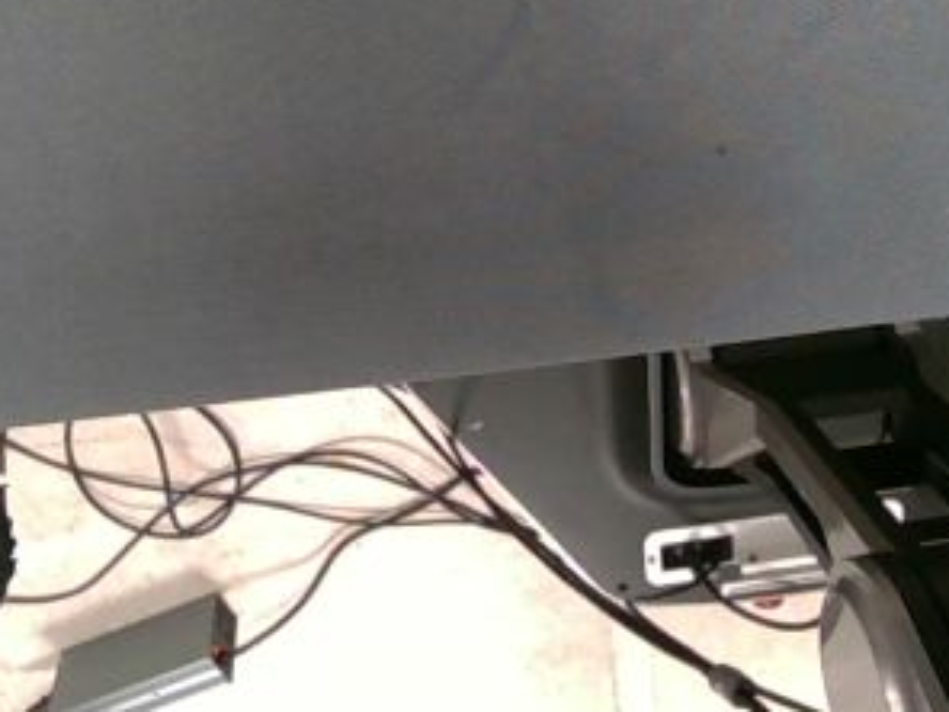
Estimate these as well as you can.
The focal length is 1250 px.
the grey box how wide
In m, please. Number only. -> 0.09
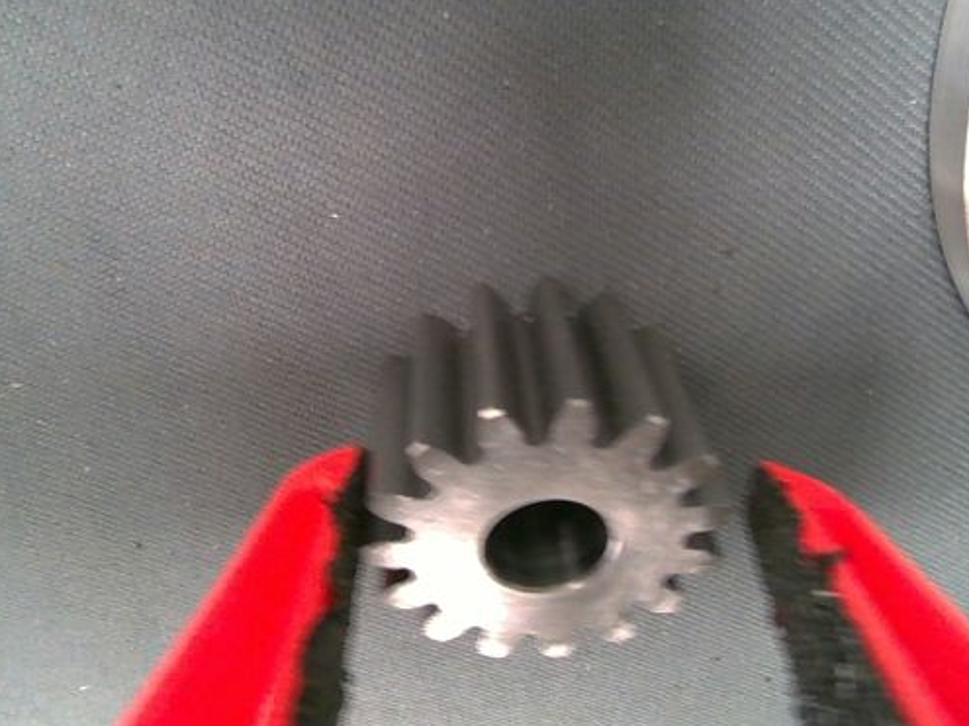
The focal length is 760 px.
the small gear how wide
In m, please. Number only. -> 0.04
